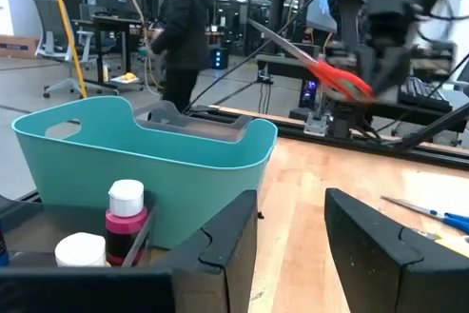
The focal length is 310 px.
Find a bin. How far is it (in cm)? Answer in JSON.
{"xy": [195, 169], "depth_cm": 27.5}
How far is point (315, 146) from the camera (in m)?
0.702
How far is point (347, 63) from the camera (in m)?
0.467
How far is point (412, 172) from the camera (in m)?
0.627
